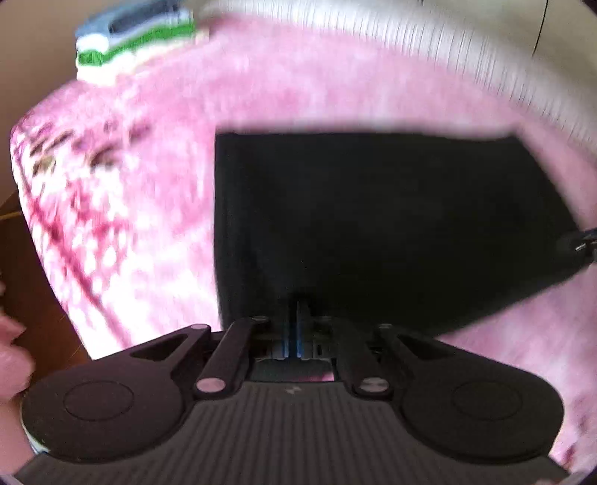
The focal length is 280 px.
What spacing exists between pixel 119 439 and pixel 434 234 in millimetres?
220

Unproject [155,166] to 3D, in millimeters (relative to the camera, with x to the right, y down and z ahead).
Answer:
(-146, -81, 266)

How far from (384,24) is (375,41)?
0.054 meters

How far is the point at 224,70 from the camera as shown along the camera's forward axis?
427 millimetres

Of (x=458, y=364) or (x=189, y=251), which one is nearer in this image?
(x=458, y=364)

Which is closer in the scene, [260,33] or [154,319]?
[154,319]

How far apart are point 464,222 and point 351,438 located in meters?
0.216

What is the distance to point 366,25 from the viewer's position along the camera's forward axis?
52.1 cm

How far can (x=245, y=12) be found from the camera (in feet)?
2.176

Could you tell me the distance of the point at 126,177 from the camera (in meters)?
0.255

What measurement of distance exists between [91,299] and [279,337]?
17.8 cm

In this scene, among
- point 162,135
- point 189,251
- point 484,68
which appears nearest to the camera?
point 189,251

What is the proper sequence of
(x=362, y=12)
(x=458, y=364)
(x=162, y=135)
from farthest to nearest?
(x=362, y=12), (x=162, y=135), (x=458, y=364)

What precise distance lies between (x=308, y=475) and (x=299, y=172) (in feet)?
0.684

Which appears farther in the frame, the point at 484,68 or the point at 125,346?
the point at 484,68

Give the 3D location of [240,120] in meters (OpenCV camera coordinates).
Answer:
(-0.065, -0.152, 0.321)

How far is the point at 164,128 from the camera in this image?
0.309m

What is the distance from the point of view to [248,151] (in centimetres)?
23.4

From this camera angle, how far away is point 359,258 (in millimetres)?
183

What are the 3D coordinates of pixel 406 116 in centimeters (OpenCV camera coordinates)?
(16.3, -17.9, 34.6)

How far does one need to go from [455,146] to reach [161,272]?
31.5cm

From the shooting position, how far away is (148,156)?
10.91 inches

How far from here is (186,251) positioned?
20.9 cm
